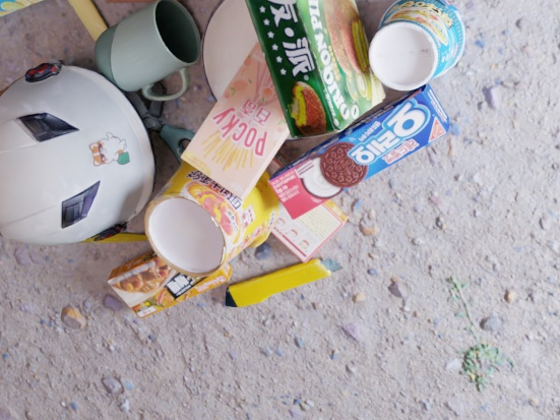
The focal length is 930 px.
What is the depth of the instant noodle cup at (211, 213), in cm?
109.1
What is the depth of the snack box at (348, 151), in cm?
104.8
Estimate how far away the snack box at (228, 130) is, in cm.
103.6
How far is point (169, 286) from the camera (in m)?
1.19
